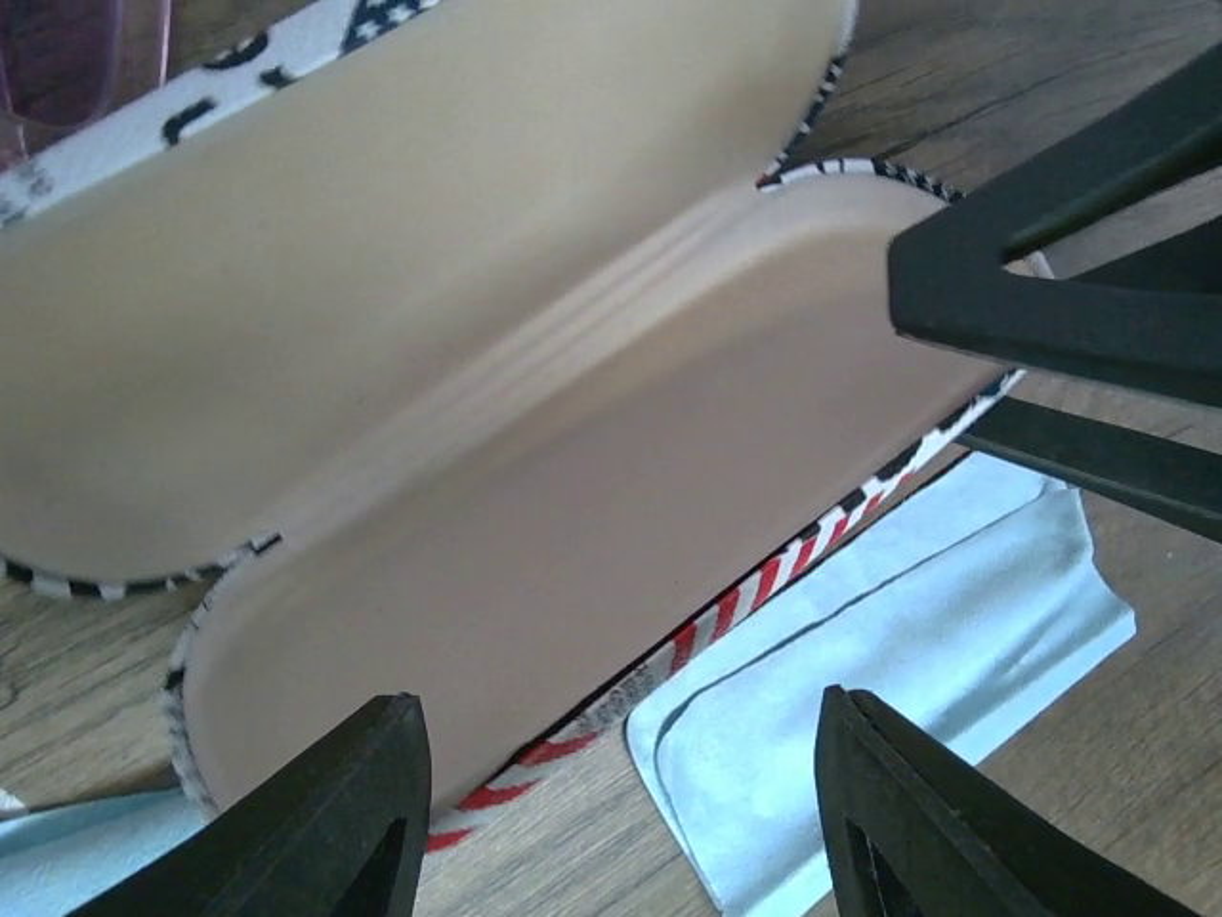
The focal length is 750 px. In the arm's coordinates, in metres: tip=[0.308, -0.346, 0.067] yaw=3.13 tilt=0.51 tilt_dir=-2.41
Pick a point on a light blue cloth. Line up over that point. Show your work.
Light blue cloth: pixel (65, 854)
Where the gripper would land: (514, 616)
Gap right in the image: about -0.077 m
Gap up in the image: about -0.031 m
Image right, in the arm's axes = (cos(yaw), sin(yaw)) = (cos(3.13), sin(3.13)) = (-1.000, 0.012)
Image up, in the arm's axes = (-sin(yaw), cos(yaw)) = (-0.012, -1.000)
Move = gap right * image right + gap up * image up = -0.077 * (-1.000, 0.012) + (-0.031) * (-0.012, -1.000) = (0.077, 0.030) m
Target = tip + move = (0.308, -0.346) + (0.077, 0.030) = (0.385, -0.316) m
Distance to move = sqrt(0.077^2 + 0.030^2) = 0.083 m
Lined up before moving (within 0.02 m)? 0.083 >= 0.02, so no
